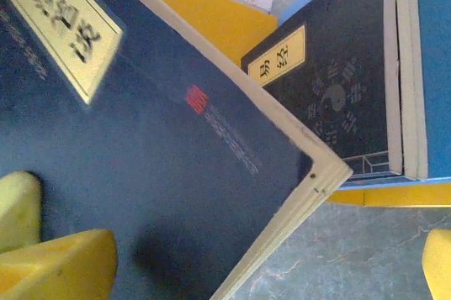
Sliding the book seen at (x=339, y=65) straight sideways out of the frame, which way is the shorter trip, right or left?
Options: left | right
right
Placing a thin print of this photo face up on a lightbox and looking down, which side would the book appear on: right or left?
Options: right | left
right
